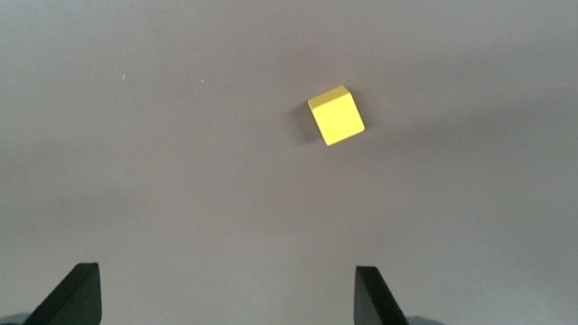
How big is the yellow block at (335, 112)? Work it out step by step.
Actual size ≈ 6.1 cm
Opposite edges: (326, 91), (347, 138)
Size in the image = √((347 − 326)² + (138 − 91)²) = 51 px
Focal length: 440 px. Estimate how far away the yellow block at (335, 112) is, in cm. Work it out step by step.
Depth = focal length × actual size ÷ size in the image = 440 × 6.1 ÷ 51 = 52.6 cm
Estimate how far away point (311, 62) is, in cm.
53.9
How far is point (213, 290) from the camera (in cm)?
63.0
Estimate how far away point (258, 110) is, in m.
0.556
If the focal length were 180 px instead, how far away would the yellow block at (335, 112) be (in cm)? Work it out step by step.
Depth = focal length × actual size ÷ size in the image = 180 × 6.1 ÷ 51 = 21.5 cm
